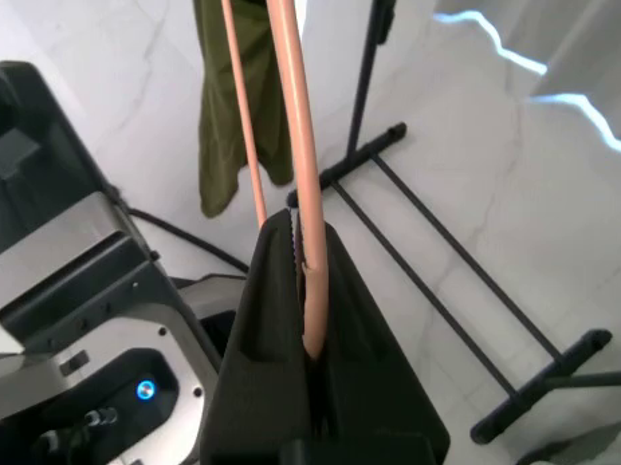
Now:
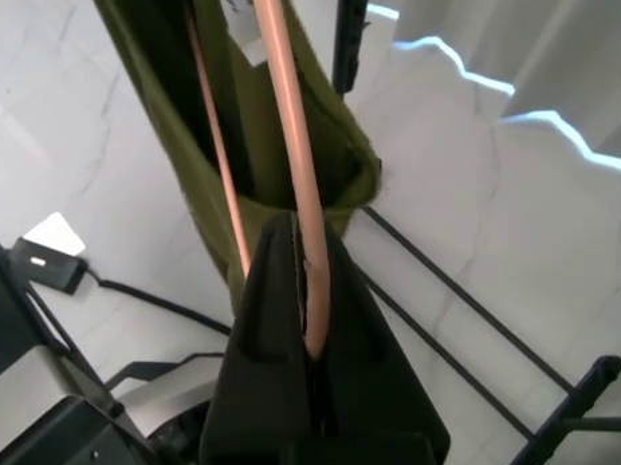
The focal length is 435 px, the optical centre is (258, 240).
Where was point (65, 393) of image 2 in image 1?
[116, 228]
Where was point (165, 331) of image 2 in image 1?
[185, 258]
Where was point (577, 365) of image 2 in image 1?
[567, 334]
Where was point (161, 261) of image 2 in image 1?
[187, 198]
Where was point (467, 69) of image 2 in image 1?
[504, 46]
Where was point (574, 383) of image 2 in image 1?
[562, 351]
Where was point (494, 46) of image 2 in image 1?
[532, 24]
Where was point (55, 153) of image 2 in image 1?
[98, 89]
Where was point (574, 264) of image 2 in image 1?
[580, 243]
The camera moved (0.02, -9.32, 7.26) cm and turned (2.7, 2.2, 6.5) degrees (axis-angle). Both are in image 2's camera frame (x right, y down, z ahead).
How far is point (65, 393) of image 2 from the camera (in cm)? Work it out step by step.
Match in image 1: (116, 228)
Lens distortion: small
With the camera's turn undone = (116, 228) rotated by (-2.7, -2.2, -6.5) degrees = (98, 266)
Disparity in y = 266 - 393 = -127 px
Pixels from centre = 266 - 240 = 26 px
Depth = (focal length * move down - pixels from centre * move ahead) / disparity = (435 * (-9.32) - 26 * 7.26) / (-127) = (-4054.2 - 188.76) / (-127) = -4242.96 / (-127) = 33.4 cm
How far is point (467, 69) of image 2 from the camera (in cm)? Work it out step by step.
Match in image 1: (504, 46)
Lens distortion: small
With the camera's turn undone = (504, 46) rotated by (-2.7, -2.2, -6.5) degrees = (456, 49)
Disparity in y = 49 - 69 = -20 px
Pixels from centre = 49 - 240 = -191 px
Depth = (focal length * move down - pixels from centre * move ahead) / disparity = (435 * (-9.32) - (-191) * 7.26) / (-20) = (-4054.2 - (-1386.66)) / (-20) = -2667.54 / (-20) = 133.4 cm
